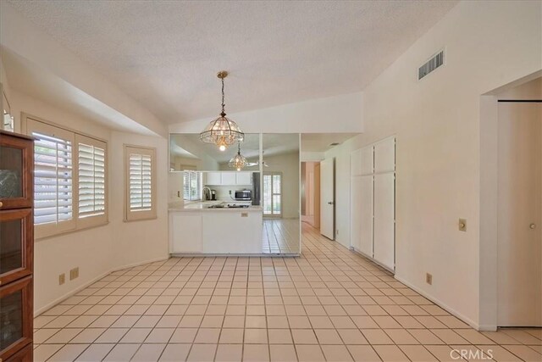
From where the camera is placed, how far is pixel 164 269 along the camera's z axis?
3.97 metres

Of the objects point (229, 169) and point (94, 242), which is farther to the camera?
point (229, 169)

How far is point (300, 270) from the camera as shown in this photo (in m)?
3.94

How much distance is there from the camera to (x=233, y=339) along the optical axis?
214cm

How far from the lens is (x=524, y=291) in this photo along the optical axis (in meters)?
2.28

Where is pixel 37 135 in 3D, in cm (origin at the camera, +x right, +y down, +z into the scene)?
(-251, -49, 264)

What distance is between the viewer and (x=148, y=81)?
9.70 ft

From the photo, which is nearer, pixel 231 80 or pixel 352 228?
pixel 231 80

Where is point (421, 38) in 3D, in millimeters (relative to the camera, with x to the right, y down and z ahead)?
(1827, -1729, 2980)

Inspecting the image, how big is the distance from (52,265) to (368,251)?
4.48 metres

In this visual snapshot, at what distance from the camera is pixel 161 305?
2744mm

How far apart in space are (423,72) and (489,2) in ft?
2.90

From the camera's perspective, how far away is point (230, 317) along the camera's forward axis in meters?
2.49

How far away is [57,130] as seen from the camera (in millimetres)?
2859

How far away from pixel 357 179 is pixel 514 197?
2.56 metres

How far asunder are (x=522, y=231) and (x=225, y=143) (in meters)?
3.21

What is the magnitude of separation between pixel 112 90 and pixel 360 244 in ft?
15.0

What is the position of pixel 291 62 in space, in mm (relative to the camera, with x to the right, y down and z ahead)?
(254, -1452, 3004)

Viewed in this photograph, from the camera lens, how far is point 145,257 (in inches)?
167

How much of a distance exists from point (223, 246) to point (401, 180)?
10.6 ft

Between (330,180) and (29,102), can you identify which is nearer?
(29,102)

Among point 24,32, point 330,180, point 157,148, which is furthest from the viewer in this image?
point 330,180

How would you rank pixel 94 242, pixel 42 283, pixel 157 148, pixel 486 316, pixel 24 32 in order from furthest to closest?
pixel 157 148, pixel 94 242, pixel 42 283, pixel 486 316, pixel 24 32
